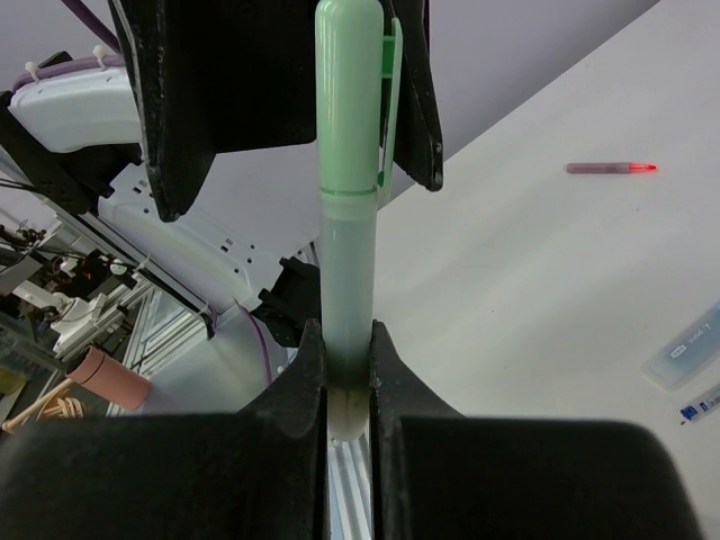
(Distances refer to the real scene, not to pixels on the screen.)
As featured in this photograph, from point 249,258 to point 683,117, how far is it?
0.525 metres

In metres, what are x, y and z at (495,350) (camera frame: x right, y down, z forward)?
(0.142, 0.082, 0.452)

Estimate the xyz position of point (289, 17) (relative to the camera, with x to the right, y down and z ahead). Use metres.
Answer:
(-0.023, -0.085, 0.146)

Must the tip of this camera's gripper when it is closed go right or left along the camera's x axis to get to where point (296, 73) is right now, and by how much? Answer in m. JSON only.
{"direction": "left", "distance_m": 0.020}

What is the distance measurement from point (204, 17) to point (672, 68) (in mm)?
657

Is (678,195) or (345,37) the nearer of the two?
(345,37)

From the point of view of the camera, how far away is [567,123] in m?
0.623

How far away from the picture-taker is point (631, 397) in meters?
0.348

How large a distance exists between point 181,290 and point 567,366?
67.4cm

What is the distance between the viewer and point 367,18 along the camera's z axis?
0.269 ft

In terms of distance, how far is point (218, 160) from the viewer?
28.55 inches

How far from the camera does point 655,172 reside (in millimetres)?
477

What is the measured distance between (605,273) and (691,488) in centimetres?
20.2

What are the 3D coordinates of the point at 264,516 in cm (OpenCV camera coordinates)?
(-0.8, 2.1, 3.8)

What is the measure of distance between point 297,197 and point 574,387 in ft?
1.844

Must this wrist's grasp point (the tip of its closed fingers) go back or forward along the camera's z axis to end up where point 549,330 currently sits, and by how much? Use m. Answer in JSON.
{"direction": "forward", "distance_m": 0.281}

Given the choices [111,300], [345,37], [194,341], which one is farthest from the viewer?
[111,300]

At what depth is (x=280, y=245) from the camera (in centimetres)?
84.2

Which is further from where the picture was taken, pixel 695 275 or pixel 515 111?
pixel 515 111

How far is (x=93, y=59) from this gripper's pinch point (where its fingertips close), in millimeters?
321

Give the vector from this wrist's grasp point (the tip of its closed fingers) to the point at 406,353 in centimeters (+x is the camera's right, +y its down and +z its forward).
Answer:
(6.0, 7.7, 37.1)

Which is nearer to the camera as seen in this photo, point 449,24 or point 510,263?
point 510,263

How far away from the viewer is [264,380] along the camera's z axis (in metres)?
0.648

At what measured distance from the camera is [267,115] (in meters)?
0.160

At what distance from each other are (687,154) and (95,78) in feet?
1.857

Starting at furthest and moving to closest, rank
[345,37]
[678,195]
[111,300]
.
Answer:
1. [111,300]
2. [678,195]
3. [345,37]

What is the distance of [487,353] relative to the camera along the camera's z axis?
455 millimetres
